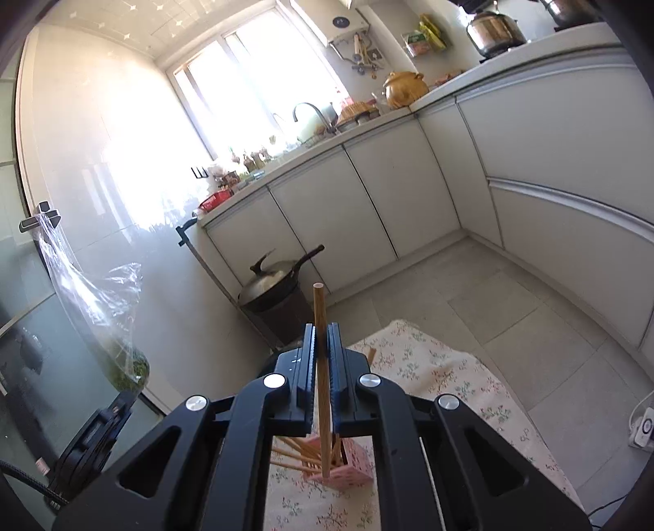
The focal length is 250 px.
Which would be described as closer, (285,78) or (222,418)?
(222,418)

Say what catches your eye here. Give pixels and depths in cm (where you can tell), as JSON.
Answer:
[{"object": "power strip", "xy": [643, 428]}, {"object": "holder", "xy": [355, 464], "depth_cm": 28.1}, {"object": "single wooden chopstick", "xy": [320, 319]}]

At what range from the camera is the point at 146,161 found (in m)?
0.890

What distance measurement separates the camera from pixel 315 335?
0.108 metres

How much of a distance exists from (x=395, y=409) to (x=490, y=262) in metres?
1.198

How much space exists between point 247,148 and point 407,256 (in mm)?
1330

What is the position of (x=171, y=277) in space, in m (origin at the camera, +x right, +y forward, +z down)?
(-0.571, 0.828, 0.026)

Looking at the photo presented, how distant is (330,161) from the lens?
3.594ft

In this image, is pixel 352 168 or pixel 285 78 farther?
pixel 285 78

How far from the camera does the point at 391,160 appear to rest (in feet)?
3.571

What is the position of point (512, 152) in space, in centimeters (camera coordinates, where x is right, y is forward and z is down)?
(56.7, 52.8, -35.2)

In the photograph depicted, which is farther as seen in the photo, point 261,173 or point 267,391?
point 261,173

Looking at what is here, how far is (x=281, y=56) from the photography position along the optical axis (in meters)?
1.367

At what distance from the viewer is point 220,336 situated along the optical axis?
0.960 m

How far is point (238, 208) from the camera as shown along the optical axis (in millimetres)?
1171

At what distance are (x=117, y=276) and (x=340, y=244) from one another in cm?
102.5

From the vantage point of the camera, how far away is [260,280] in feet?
3.489

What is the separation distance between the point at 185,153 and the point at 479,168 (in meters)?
1.610
